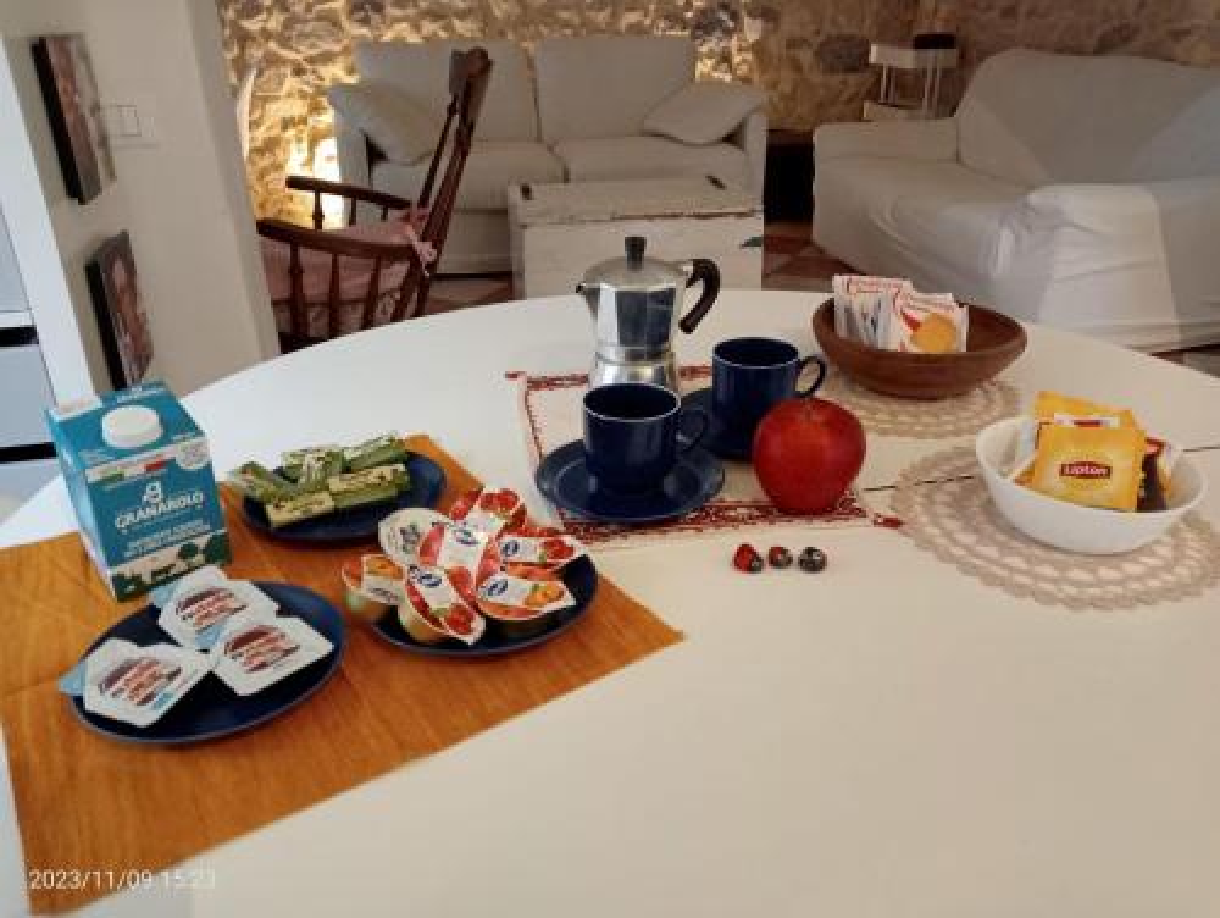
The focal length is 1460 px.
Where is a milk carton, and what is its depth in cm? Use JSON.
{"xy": [140, 487], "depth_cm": 111.0}
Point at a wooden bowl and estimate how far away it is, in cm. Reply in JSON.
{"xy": [925, 367], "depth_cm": 137.9}
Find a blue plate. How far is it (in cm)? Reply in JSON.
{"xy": [213, 692], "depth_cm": 100.7}
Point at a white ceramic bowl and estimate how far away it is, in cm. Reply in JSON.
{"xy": [1074, 516], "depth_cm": 113.3}
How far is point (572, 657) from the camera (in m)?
1.057
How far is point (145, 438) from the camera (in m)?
1.105
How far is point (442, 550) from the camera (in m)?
1.101
